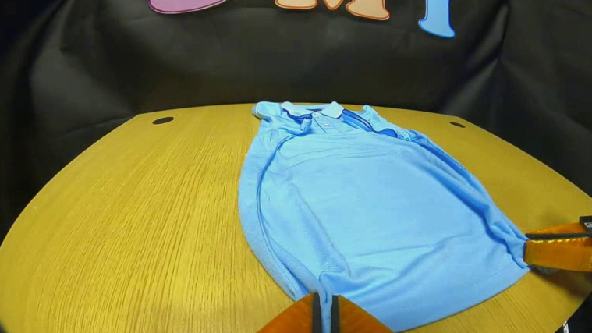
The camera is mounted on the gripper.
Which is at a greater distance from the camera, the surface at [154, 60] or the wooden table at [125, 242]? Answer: the surface at [154, 60]
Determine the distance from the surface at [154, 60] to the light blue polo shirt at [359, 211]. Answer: 663mm
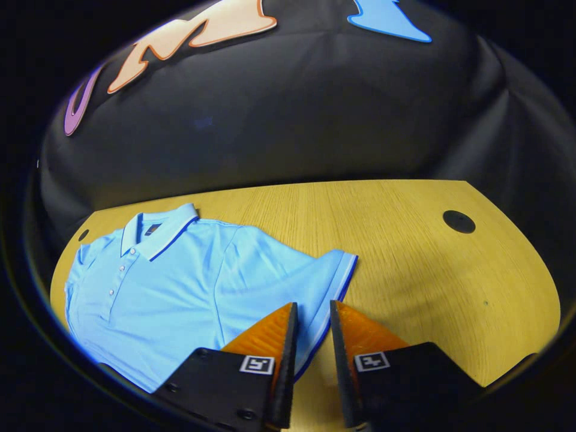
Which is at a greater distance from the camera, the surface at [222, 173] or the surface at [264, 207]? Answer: the surface at [222, 173]
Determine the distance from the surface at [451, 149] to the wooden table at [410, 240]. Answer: 307mm
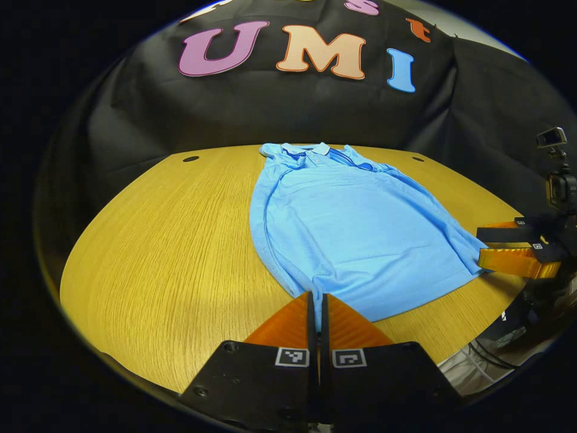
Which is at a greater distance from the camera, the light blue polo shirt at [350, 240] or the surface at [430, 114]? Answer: the surface at [430, 114]
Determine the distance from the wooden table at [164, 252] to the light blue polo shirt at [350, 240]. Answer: 211mm
